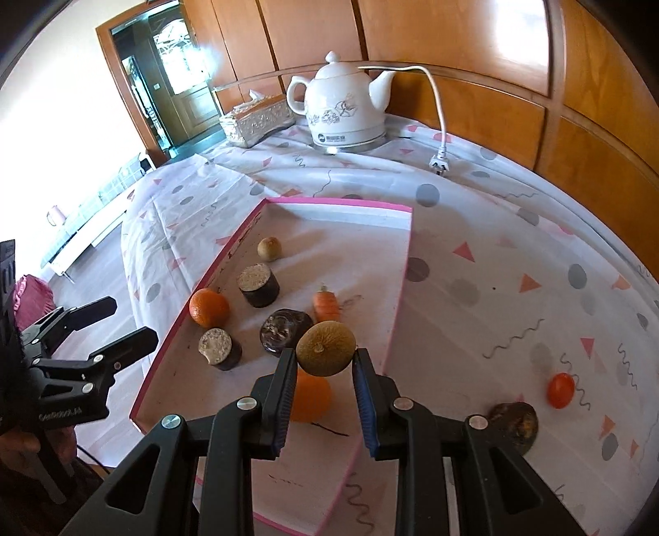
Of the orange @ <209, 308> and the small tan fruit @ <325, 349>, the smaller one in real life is the small tan fruit.
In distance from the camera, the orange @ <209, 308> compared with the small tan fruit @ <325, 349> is farther.
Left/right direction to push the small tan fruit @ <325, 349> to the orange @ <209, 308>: left.
